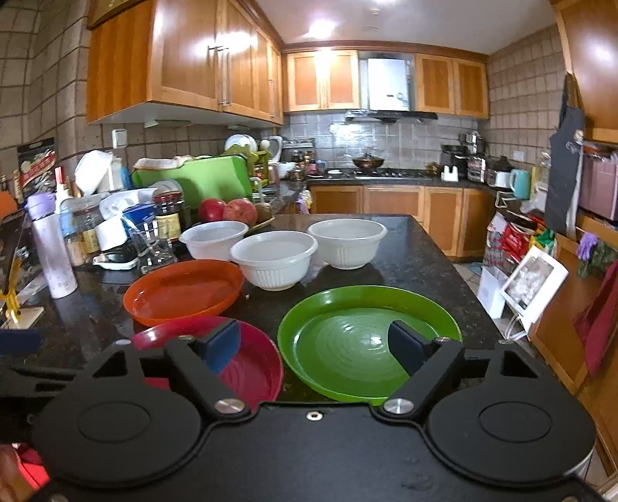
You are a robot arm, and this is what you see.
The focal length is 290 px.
Mirror this picture across its vertical midline: is the jar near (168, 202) now right or left of centre? -> right
Suppose the jar gets nudged to the left in the picture; would it end up more centred? -> no
